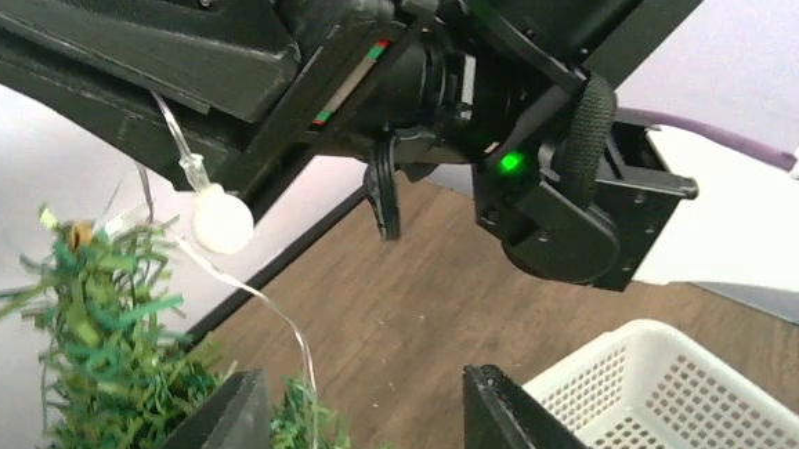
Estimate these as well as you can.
Input: Taking depth into account, what's the distance between the white bulb @ 223,217 and the basket @ 671,417?
Output: Looks like 600 mm.
Input: Which is farther from the spot the photo was taken from, the white bulb or the basket?
Output: The basket is the farther one.
Input: Not the length, the width: how wide is the white bulb?
Output: Close to 16 mm.
